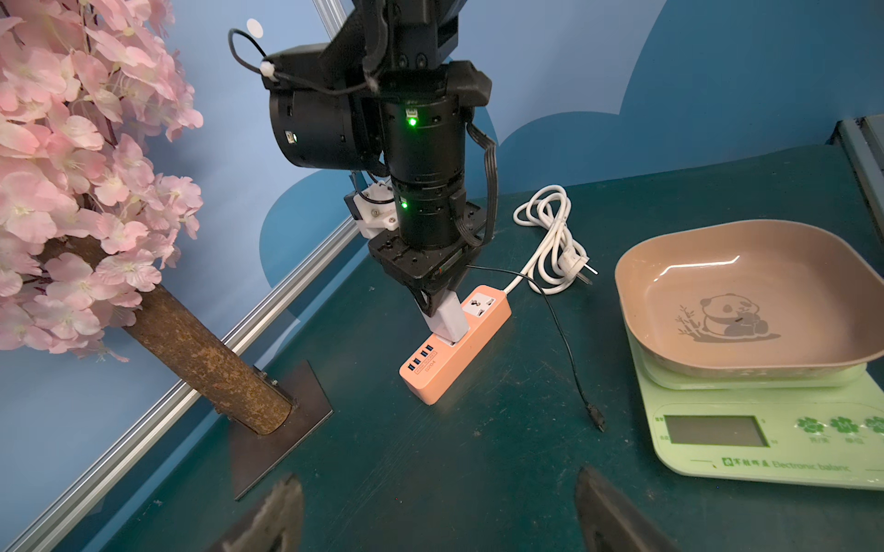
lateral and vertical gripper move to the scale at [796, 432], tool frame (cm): right by 23.4, then down by 7.3
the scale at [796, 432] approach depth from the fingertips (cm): 8.0
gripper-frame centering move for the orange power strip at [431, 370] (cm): left by 0.6, then down by 12.9
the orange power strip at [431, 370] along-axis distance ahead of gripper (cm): 20.5
